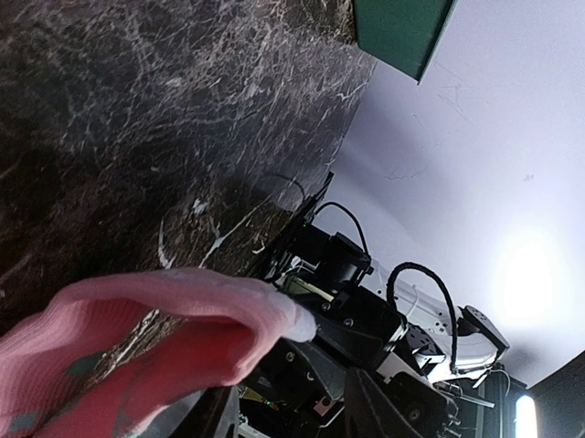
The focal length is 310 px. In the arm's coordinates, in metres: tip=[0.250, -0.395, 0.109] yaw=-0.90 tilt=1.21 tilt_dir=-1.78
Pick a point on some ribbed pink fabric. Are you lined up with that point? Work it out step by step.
Ribbed pink fabric: pixel (239, 315)
Going straight down, the gripper lands at: (168, 307)
Gap right in the picture ≈ 0.011 m
Gap up in the picture ≈ 0.001 m
Picture right, in the arm's axes = (cos(yaw), sin(yaw)) = (cos(-0.90), sin(-0.90)) = (0.622, -0.783)
Picture up, in the arm's axes = (-sin(yaw), cos(yaw)) = (0.783, 0.622)
Move = gap right × picture right + gap up × picture up = 0.011 × (0.622, -0.783) + 0.001 × (0.783, 0.622) = (0.008, -0.008) m
New position = tip + move = (0.250, -0.395) + (0.008, -0.008) = (0.258, -0.403) m
Length of the move = √(0.008² + (-0.008)²) = 0.011 m
Lined up (within 0.02 m)? 0.011 < 0.02, so yes
